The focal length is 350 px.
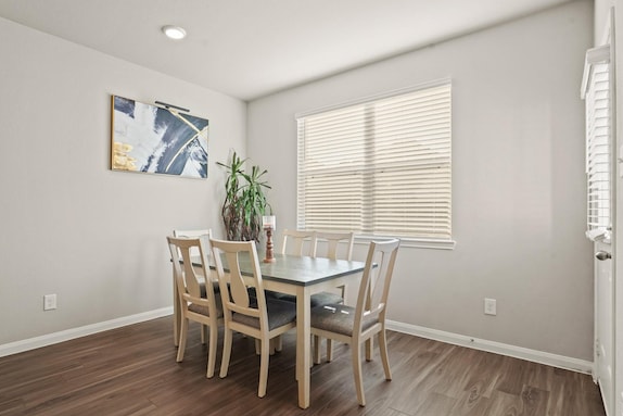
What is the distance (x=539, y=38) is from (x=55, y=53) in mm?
3980

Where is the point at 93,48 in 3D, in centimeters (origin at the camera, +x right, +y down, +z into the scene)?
(-204, -149, 328)

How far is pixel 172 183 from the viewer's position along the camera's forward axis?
12.9ft

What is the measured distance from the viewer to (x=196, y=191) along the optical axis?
4.20 meters

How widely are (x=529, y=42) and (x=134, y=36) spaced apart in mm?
3242

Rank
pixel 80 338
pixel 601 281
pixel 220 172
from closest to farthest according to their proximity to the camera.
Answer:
1. pixel 601 281
2. pixel 80 338
3. pixel 220 172

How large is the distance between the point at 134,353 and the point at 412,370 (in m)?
2.18

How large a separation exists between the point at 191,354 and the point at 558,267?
2866 millimetres

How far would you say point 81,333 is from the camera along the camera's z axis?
3163 mm

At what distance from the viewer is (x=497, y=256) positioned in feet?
9.37

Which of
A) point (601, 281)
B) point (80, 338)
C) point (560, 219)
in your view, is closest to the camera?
point (601, 281)

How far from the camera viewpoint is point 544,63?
8.79 ft

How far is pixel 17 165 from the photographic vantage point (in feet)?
9.31

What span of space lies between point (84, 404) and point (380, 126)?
327cm

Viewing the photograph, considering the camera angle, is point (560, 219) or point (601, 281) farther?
point (560, 219)

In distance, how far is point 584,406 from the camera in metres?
2.04

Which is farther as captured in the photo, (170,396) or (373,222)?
(373,222)

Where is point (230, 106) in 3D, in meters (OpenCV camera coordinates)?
(-1.07, -1.33, 4.64)

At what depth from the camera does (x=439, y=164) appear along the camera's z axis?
3207 millimetres

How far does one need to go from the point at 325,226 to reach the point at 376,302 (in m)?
1.07

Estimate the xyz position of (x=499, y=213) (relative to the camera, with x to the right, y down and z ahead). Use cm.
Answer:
(152, 4, 286)

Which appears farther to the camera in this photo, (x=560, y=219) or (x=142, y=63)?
(x=142, y=63)

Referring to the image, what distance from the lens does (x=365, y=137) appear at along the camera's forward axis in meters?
3.74
